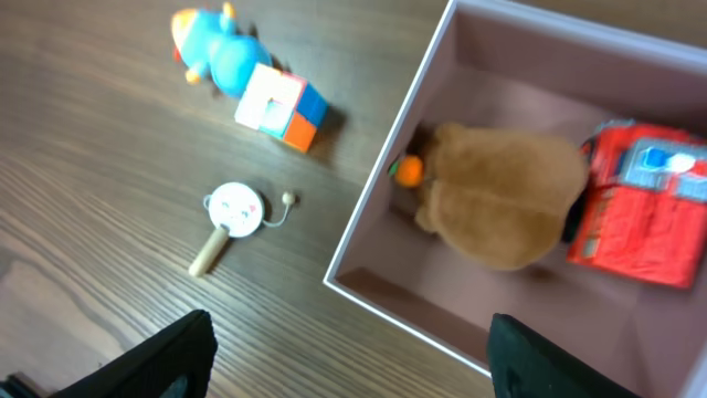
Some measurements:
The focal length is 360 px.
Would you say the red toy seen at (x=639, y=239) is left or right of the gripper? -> Easy: right.
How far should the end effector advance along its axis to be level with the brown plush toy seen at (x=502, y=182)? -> About 12cm along the axis.
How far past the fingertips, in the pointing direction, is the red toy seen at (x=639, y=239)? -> About 10cm, forward only.
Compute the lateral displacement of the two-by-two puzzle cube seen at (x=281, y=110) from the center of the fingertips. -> About 6cm left, I think.
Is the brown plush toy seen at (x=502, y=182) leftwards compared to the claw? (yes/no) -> No.
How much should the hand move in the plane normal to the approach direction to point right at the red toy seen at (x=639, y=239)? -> Move 16cm right and 3cm down.
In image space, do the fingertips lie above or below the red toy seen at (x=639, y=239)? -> In the image, the fingertips are below the red toy seen at (x=639, y=239).
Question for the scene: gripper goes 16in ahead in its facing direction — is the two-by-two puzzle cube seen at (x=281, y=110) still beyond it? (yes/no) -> No.
